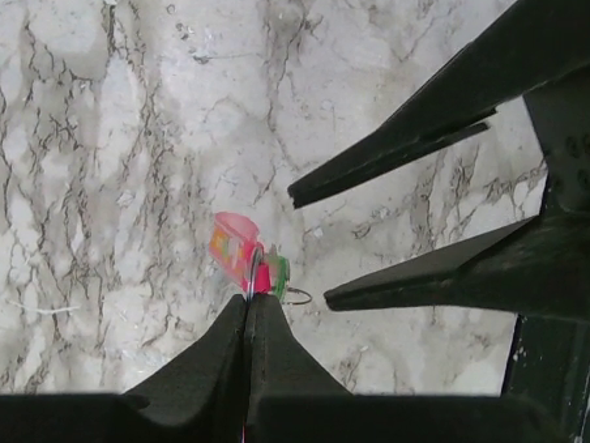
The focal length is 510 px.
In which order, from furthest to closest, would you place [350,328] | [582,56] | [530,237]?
1. [350,328]
2. [530,237]
3. [582,56]

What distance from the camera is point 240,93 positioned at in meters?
0.327

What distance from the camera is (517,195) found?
0.359 metres

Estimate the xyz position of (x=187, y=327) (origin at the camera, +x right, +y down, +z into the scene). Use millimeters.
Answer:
(-68, 67, 318)

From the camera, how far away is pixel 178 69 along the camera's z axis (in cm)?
32.0

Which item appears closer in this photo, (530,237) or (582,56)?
(582,56)

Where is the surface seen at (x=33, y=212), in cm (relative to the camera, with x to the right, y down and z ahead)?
(-15.8, -0.5, 30.3)

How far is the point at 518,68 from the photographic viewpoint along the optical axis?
4.12 inches

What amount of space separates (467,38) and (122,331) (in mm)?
298

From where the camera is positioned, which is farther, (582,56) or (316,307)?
(316,307)

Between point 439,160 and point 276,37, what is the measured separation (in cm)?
13.4

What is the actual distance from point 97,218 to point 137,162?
0.139 feet

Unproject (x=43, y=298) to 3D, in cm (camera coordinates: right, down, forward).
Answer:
(-15.3, 4.7, 30.3)

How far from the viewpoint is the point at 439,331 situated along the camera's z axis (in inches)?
13.68

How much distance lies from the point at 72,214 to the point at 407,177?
216mm

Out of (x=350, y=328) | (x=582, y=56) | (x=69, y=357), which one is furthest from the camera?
(x=350, y=328)

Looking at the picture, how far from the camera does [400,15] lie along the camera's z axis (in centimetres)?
34.6

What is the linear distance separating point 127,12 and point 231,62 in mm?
70

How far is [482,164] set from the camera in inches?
13.98

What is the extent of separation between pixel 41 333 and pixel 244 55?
0.214m

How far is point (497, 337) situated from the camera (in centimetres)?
35.5

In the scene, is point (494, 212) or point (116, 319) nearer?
point (116, 319)

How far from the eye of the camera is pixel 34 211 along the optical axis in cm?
30.3
